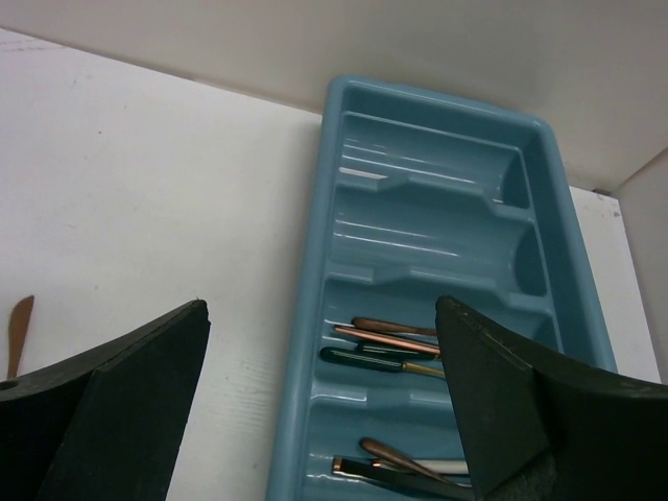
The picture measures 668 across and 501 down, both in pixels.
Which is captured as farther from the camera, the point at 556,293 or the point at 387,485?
the point at 556,293

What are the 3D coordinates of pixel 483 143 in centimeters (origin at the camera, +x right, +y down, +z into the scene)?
(19.7, -14.7, 55.0)

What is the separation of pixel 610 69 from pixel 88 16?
2.150 ft

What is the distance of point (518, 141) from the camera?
1.779 ft

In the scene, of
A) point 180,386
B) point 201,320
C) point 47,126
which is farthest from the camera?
point 47,126

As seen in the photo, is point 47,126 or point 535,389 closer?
point 535,389

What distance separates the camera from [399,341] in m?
0.421

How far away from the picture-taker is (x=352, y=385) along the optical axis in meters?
0.358

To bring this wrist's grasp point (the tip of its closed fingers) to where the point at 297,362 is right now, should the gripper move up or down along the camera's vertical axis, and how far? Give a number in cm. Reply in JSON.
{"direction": "down", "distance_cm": 6.5}

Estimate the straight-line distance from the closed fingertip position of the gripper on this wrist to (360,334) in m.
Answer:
0.279

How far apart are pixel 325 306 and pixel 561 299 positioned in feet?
0.804

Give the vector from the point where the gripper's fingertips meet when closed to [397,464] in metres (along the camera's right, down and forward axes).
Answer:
(0.059, 0.167, 0.212)

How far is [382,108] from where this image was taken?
0.523m

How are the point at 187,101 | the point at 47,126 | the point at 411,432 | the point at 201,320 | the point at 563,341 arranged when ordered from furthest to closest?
the point at 187,101, the point at 47,126, the point at 563,341, the point at 411,432, the point at 201,320

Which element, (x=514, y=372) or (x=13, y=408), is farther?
(x=514, y=372)

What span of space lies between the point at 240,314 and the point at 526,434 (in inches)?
14.76

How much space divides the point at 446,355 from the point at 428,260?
14.20 inches

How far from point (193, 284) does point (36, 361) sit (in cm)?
15.3

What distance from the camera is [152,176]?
0.491m

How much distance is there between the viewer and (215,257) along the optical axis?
45.3 centimetres

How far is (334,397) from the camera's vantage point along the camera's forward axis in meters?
0.346

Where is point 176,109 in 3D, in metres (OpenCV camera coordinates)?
(-0.214, -0.193, 0.551)

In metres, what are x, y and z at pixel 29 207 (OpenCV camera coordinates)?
(-0.333, -0.050, 0.443)

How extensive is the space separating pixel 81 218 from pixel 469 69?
48.9cm

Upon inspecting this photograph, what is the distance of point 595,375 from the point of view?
0.251ft

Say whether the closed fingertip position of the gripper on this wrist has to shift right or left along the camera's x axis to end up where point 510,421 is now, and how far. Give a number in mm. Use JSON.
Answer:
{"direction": "right", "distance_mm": 41}

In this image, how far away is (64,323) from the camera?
1.281 ft
